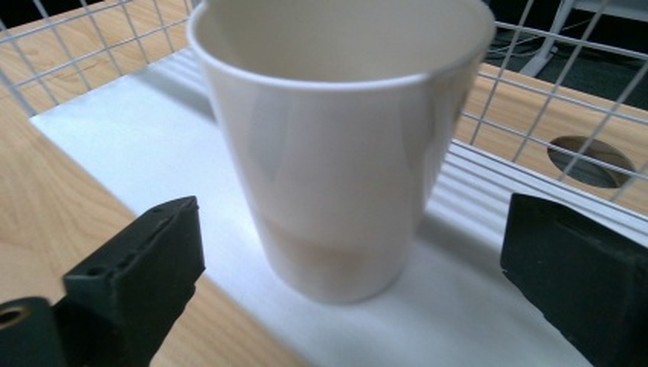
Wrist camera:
- Where along the depth axis is the spot at pixel (150, 136), counting from the camera?
- Roughly 21.3 centimeters.
- Depth estimate for the white cup at (336, 144), please.
- Roughly 6.8 centimeters.
- Determine whether the spot at pixel (251, 78) is located at a distance greater than 14 centimeters from the camera. Write 1 for yes and 0 for no.
- 0
- The spot at pixel (252, 61) and the spot at pixel (132, 260): which is further from the camera?
- The spot at pixel (252, 61).
- Now determine: the spot at pixel (92, 208) or the spot at pixel (275, 230), which is farther from the camera?
- The spot at pixel (92, 208).
- Distance of the spot at pixel (272, 127) from camera < 20 centimeters? Write 1 for yes and 0 for no.
- 1
- How distant is the spot at pixel (275, 230) from the spot at pixel (92, 208)?
- Roughly 14.8 centimeters.
